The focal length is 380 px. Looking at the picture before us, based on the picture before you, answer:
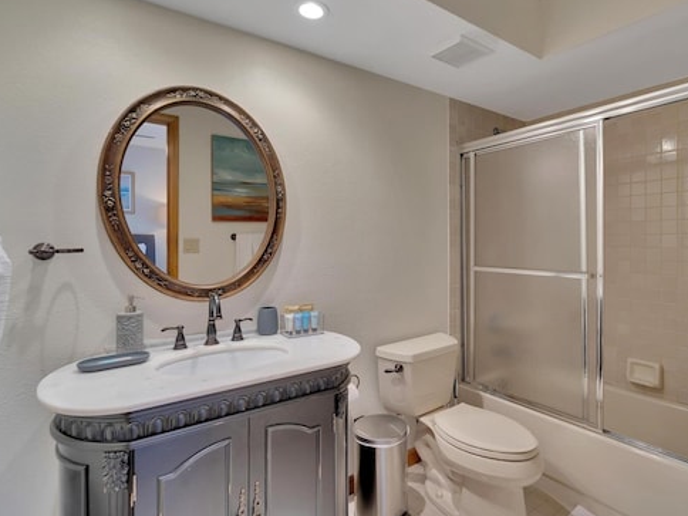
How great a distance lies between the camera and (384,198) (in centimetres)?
213

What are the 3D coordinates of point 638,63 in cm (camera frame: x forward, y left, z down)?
(181, -151, -100)

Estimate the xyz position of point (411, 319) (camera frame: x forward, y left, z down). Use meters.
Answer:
(2.24, -0.41, 0.36)

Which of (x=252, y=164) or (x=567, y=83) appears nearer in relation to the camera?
(x=252, y=164)

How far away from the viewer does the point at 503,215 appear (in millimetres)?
2237

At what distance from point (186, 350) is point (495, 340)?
1.72 meters

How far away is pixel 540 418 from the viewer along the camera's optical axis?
199 centimetres

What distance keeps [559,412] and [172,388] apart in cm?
189

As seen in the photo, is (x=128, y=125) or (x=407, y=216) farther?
(x=407, y=216)

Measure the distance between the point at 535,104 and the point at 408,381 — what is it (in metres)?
1.96

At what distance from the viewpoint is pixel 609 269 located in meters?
2.21

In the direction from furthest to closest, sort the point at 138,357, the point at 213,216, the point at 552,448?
the point at 552,448, the point at 213,216, the point at 138,357

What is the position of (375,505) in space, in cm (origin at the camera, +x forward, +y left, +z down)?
(179, -16, 114)

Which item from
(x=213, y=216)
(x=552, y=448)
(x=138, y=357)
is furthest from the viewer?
(x=552, y=448)

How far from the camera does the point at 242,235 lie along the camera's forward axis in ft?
5.59

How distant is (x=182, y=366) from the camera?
145 centimetres

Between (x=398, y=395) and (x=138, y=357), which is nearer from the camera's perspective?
(x=138, y=357)

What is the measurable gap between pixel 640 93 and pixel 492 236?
48.5 inches

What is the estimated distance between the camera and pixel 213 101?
5.34ft

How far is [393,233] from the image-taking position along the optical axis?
7.09ft

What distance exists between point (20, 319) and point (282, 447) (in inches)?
37.0

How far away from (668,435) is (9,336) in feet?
9.96

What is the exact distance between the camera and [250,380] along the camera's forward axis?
1184mm
